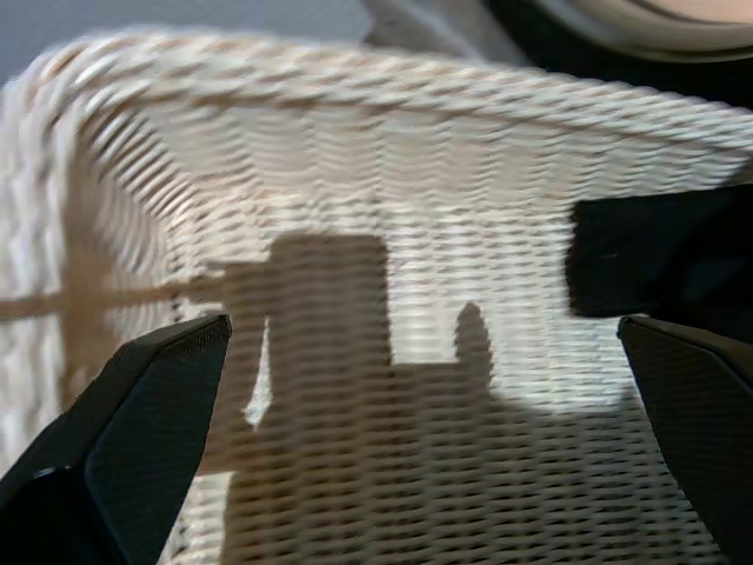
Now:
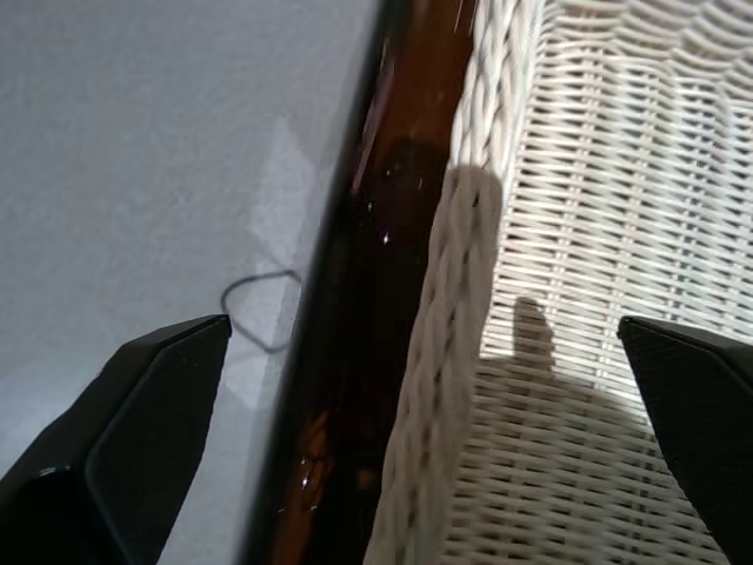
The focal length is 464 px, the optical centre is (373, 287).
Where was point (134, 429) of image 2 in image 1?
on the gripper
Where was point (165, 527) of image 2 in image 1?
on the gripper
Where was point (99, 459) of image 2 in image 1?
on the gripper
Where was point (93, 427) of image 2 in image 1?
on the gripper
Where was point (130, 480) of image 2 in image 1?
on the gripper
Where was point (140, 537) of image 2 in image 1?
on the gripper
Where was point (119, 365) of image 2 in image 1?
on the gripper
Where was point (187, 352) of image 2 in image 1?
on the gripper
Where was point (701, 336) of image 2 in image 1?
on the gripper
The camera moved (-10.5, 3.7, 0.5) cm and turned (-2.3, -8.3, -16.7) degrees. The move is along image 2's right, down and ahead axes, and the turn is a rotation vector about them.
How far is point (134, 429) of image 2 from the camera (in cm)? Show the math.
Same point in image 1: it moves with the camera, so can't triangulate
Depth ≈ 7.0 cm
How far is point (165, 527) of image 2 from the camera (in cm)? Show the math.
Same point in image 1: it moves with the camera, so can't triangulate
Depth ≈ 7.8 cm
